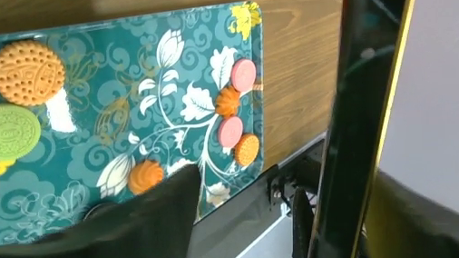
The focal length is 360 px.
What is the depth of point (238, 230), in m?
0.575
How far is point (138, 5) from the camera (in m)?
0.336
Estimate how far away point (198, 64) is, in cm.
41.1
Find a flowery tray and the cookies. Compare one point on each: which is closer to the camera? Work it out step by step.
Flowery tray: at (124, 115), depth: about 35.0 cm
Cookies: at (231, 131), depth: about 48.4 cm
Depths: 35.0 < 48.4
Closer: flowery tray
